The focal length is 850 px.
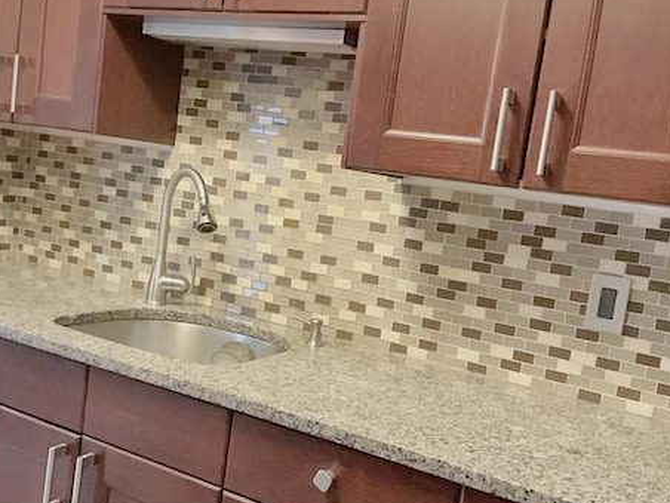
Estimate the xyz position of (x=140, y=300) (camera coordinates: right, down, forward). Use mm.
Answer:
(-523, 131, 2264)

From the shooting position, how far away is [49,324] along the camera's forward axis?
1855mm

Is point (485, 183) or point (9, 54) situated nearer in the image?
point (485, 183)

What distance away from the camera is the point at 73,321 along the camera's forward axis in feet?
6.58

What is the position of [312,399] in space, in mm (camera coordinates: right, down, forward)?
(-41, 263, 1511)

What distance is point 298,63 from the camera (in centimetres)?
210

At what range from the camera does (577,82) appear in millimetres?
1461

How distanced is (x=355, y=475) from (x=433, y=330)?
611 mm

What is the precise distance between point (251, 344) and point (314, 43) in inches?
29.4

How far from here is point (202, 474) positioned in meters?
1.56

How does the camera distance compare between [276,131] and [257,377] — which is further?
[276,131]

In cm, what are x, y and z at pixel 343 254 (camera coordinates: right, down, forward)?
(2, 1, 206)

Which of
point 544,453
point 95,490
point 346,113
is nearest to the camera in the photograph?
point 544,453

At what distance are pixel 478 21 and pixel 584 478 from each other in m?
0.80

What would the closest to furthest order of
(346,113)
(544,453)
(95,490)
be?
(544,453) < (95,490) < (346,113)

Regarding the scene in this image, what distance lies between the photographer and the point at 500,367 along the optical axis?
187 centimetres

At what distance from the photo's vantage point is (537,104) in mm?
1500

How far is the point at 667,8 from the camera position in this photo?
1.39 meters

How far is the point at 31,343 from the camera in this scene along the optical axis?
1759 millimetres

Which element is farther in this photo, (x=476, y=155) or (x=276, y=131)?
(x=276, y=131)

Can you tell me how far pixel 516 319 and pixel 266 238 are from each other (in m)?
0.68

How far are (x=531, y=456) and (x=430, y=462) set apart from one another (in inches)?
6.9

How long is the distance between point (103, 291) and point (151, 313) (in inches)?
9.5
